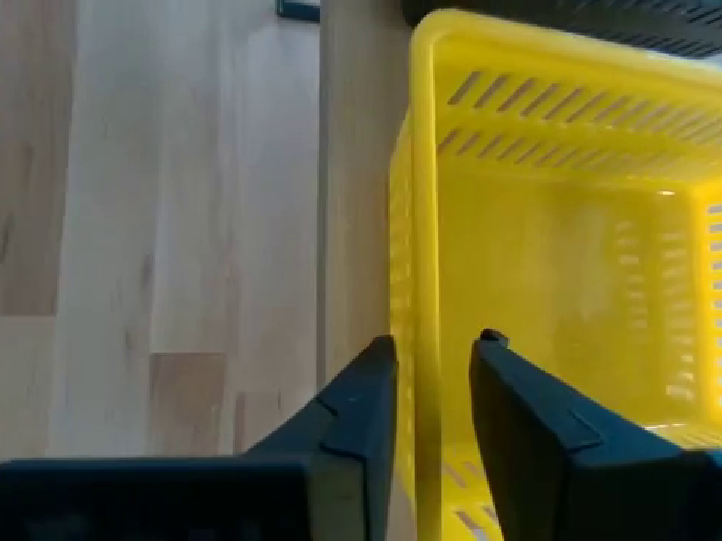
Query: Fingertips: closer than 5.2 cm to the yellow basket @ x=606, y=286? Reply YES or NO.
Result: NO
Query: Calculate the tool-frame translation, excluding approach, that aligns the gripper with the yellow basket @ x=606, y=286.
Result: right: 8.0 cm; down: 2.0 cm
